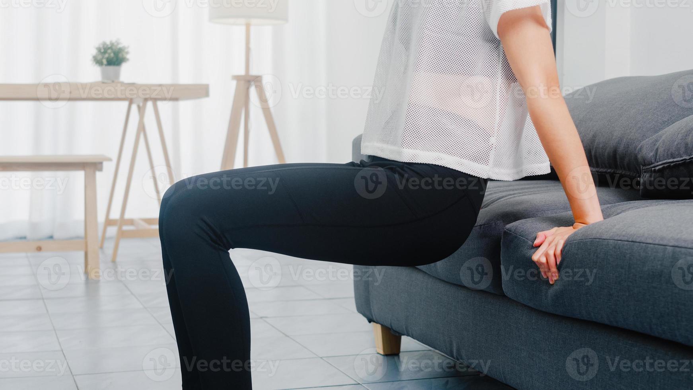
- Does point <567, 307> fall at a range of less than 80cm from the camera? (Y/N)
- N.
